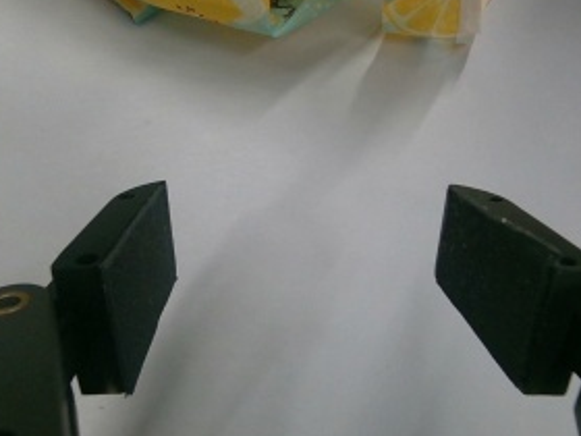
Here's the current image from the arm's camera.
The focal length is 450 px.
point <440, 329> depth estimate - 14.5 cm
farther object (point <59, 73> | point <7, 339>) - Point <59, 73>
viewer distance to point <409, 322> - 14.4 cm
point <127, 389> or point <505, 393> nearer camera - Point <127, 389>
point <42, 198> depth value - 13.6 cm
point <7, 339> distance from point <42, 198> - 8.6 cm
